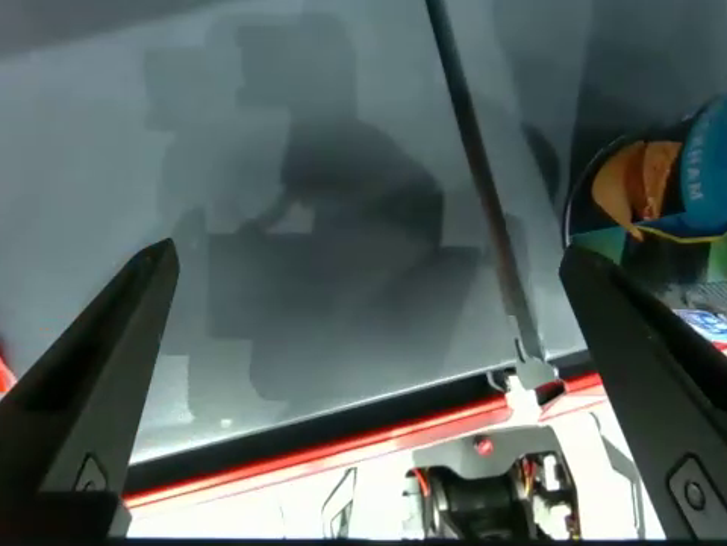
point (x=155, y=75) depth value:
6.1 in
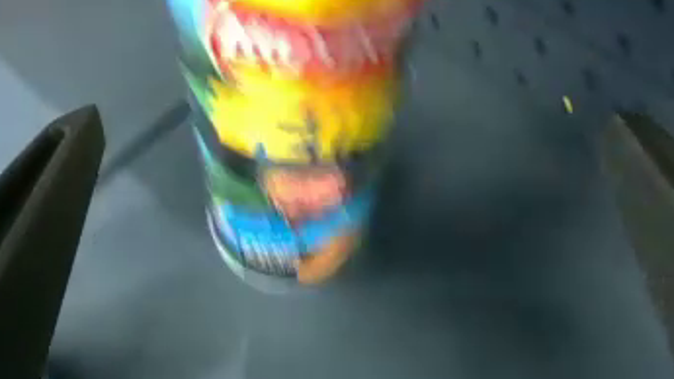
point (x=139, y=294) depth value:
10.1 in
